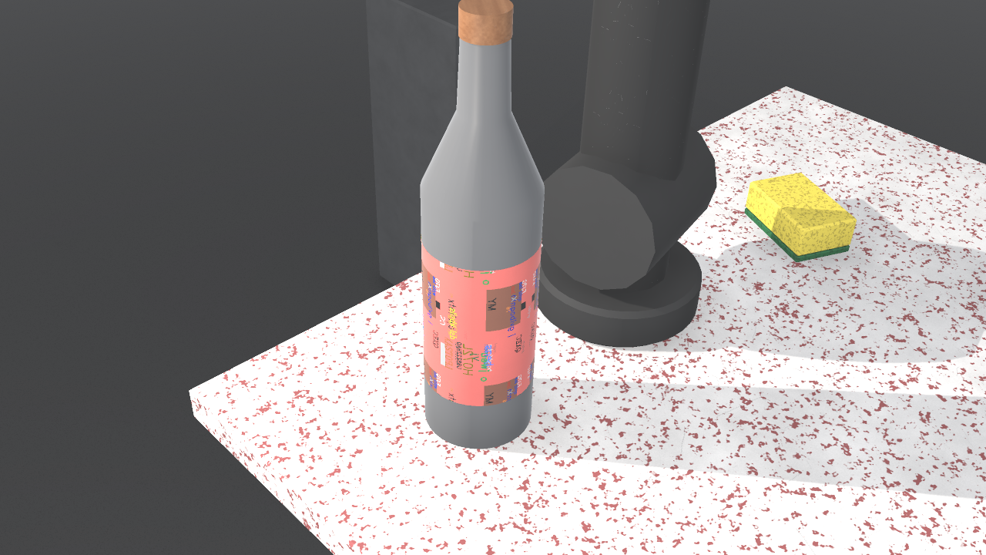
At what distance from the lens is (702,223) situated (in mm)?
949

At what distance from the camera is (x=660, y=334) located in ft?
2.625

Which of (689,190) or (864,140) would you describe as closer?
(689,190)

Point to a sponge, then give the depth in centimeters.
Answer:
[799, 216], 89.8 centimeters

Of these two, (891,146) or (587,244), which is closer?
(587,244)

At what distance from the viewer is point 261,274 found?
241.7 centimetres

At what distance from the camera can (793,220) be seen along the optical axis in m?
0.895

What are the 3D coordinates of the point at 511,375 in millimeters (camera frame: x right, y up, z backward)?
(12, -64, -682)

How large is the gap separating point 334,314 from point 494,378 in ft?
5.455

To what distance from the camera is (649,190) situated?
2.412 feet

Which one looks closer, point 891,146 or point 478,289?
point 478,289

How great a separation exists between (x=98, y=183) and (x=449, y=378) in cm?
229.9

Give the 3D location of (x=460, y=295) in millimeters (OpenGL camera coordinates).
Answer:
(-20, -11, -638)

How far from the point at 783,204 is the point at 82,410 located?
5.181 feet

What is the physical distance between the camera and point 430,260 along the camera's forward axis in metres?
0.640

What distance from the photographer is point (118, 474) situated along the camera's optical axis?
6.254 feet

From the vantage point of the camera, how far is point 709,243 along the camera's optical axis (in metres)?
0.924

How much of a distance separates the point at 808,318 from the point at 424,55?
1271 mm
